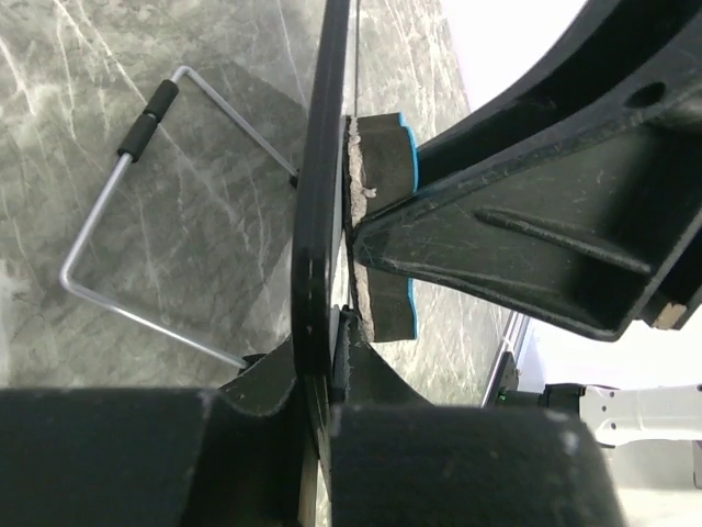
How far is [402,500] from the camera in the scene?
0.028m

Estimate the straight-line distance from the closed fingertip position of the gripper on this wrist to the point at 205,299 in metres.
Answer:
0.137

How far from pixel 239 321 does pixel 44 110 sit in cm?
15.2

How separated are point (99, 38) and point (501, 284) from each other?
23.2cm

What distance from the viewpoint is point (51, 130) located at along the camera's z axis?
0.198 metres

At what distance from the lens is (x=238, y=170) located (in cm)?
28.7

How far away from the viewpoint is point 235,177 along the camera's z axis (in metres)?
0.285

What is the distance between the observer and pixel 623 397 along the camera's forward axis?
0.508m

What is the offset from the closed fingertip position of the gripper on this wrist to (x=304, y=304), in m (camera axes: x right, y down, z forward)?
(-0.001, -0.012, -0.084)

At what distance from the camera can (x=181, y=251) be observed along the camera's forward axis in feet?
0.816

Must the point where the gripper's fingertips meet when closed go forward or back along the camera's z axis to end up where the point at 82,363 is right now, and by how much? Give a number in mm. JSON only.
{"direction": "forward", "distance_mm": 53}

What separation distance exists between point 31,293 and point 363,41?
0.370m

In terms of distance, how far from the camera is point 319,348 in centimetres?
7.3

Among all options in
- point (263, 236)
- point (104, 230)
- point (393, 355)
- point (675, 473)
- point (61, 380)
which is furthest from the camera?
point (675, 473)

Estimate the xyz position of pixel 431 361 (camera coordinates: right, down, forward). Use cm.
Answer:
(9.5, 11.0, 49.4)

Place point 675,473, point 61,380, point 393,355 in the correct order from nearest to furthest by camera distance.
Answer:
1. point 61,380
2. point 393,355
3. point 675,473

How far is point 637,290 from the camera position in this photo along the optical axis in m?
0.113

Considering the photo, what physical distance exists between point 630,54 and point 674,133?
4.0 cm

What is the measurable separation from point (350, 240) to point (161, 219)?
15.9 centimetres

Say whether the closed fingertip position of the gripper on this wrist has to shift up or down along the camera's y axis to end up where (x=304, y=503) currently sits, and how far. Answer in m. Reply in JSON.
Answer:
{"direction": "down", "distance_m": 0.025}

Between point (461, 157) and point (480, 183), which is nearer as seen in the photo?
point (480, 183)

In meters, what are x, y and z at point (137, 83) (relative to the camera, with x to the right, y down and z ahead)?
(-0.116, -0.100, 0.234)

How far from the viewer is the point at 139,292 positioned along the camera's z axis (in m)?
0.227

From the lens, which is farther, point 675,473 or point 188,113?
point 675,473

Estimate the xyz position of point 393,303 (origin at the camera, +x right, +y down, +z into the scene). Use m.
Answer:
(0.014, 0.011, 0.133)

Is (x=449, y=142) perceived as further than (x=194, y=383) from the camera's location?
No

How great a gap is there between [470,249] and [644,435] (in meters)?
0.504
